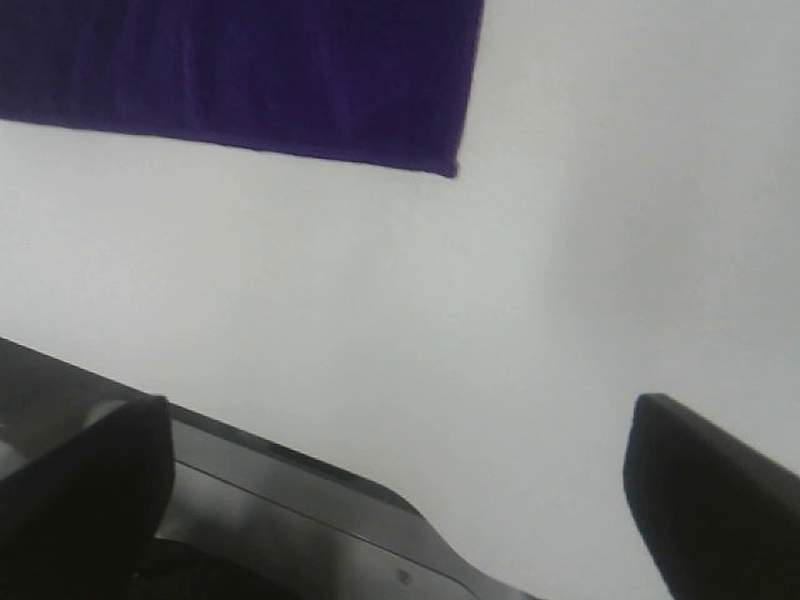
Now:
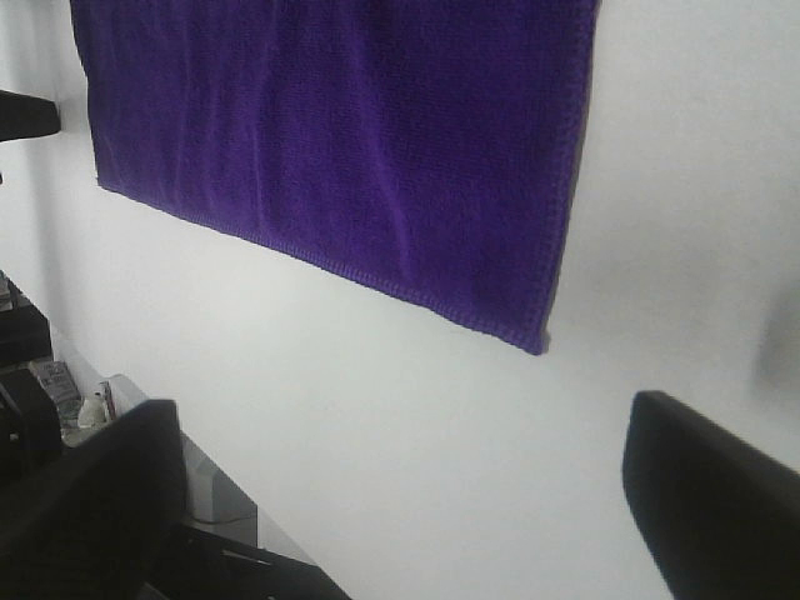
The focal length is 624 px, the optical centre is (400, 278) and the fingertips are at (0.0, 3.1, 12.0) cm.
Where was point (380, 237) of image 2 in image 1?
[319, 115]
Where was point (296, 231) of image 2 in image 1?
[230, 121]
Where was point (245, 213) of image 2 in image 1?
[167, 113]
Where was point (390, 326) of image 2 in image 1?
[327, 183]
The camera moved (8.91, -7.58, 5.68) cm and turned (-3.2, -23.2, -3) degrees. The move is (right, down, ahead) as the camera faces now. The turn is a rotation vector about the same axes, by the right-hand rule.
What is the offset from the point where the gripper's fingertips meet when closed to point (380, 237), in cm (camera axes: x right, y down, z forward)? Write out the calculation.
Match in image 1: (319, 115)
Lens distortion: small
Without the rotation = (319, 115) rotated by (3.2, 23.2, 3) degrees = (588, 73)
Parallax in x = 588 - 380 = 208 px
Pixels from centre = 588 - 400 = 188 px
Depth = (focal length * move right - pixels from centre * move ahead) / parallax = (624 * 8.91 - 188 * 5.68) / 208 = (5559.84 - 1067.84) / 208 = 4492 / 208 = 21.6 cm
Right of the camera = (x - centre x) * depth / focal length = (380 - 400) * 21.6 / 624 = -0.7 cm
Down from the camera = (y - centre y) * depth / focal length = (237 - 278) * 21.6 / 624 = -1.4 cm
Offset = (right, down, depth) - fingertips = (-0.7, -1.4, 21.6) - (0.0, 3.1, 12.0) = (-0.7, -4.5, 9.6) cm
Would the fingertips close on that exact spot? no
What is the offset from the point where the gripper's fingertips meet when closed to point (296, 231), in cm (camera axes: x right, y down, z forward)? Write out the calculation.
Match in image 1: (230, 121)
Lens distortion: small
Without the rotation = (230, 121) rotated by (3.2, 23.2, 3) degrees = (496, 85)
Parallax in x = 496 - 296 = 200 px
Pixels from centre = 496 - 400 = 96 px
Depth = (focal length * move right - pixels from centre * move ahead) / parallax = (624 * 8.91 - 96 * 5.68) / 200 = (5559.84 - 545.28) / 200 = 5014.56 / 200 = 25.1 cm
Right of the camera = (x - centre x) * depth / focal length = (296 - 400) * 25.1 / 624 = -4.2 cm
Down from the camera = (y - centre y) * depth / focal length = (231 - 278) * 25.1 / 624 = -1.9 cm
Offset = (right, down, depth) - fingertips = (-4.2, -1.9, 25.1) - (0.0, 3.1, 12.0) = (-4.2, -5.0, 13.1) cm
Would the fingertips close on that exact spot? no
